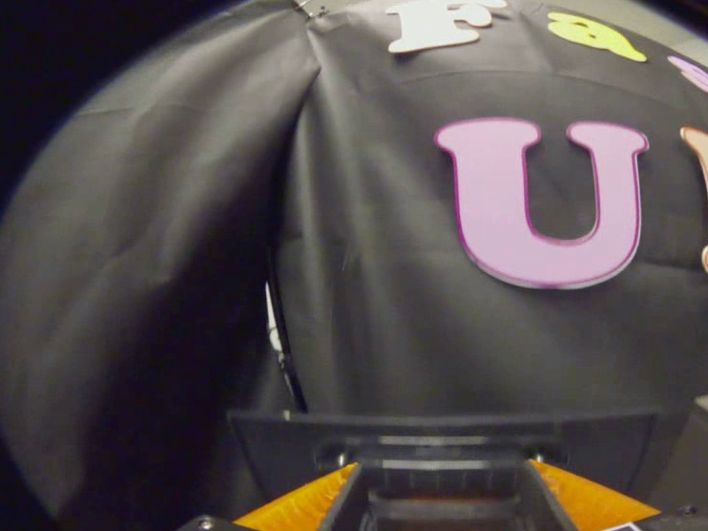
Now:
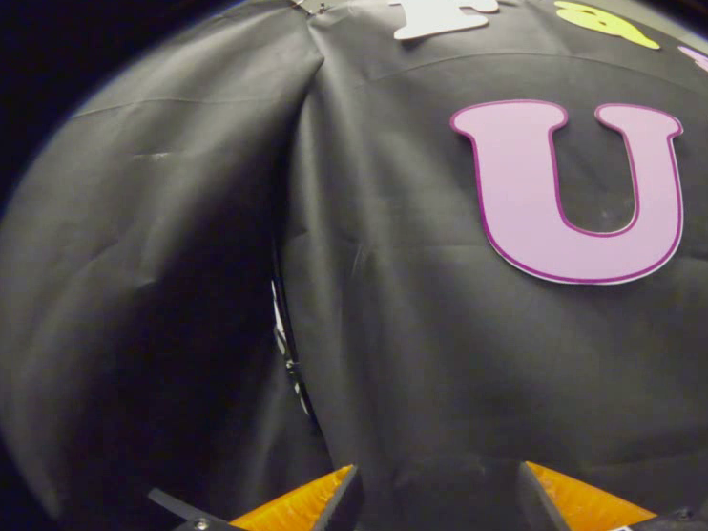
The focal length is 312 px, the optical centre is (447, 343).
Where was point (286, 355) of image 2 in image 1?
[279, 350]
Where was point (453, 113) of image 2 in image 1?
[438, 129]
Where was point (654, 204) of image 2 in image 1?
[614, 216]
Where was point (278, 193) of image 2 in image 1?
[275, 200]
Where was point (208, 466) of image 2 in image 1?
[207, 455]
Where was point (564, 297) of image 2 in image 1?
[530, 299]
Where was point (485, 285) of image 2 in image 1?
[459, 288]
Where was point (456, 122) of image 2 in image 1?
[439, 138]
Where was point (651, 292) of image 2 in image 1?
[610, 295]
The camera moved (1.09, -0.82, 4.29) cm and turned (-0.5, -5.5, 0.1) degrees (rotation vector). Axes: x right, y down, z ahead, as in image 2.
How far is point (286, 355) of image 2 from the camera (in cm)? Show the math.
Same point in image 1: (279, 350)
Lens distortion: too large to triangulate
Depth by eye ≈ 35.3 cm
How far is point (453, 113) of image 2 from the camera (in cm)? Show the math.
Same point in image 1: (438, 129)
Lens distortion: too large to triangulate
Depth by eye ≈ 30.9 cm
